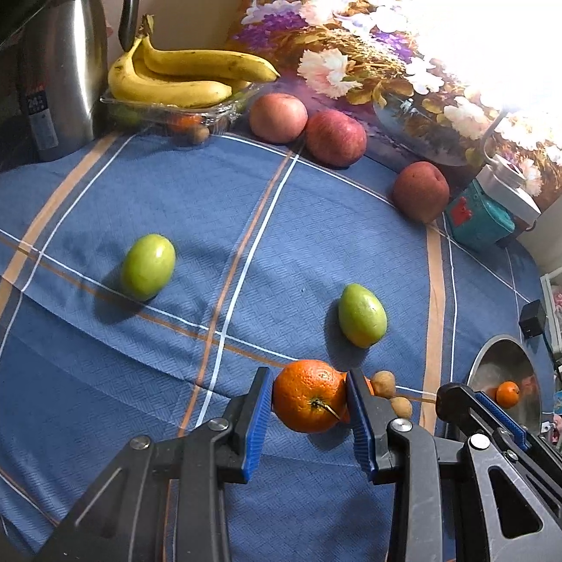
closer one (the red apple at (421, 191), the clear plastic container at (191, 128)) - The clear plastic container
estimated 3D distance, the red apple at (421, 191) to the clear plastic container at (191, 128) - 27.7 centimetres
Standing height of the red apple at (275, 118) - 5.3 centimetres
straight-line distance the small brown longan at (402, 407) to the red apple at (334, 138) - 28.9 centimetres
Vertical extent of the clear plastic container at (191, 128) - 5.2 centimetres
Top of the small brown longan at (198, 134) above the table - 2.1 centimetres
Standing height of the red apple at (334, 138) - 5.6 centimetres
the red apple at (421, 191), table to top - 6.2 centimetres
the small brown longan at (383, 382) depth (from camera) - 20.5 centimetres
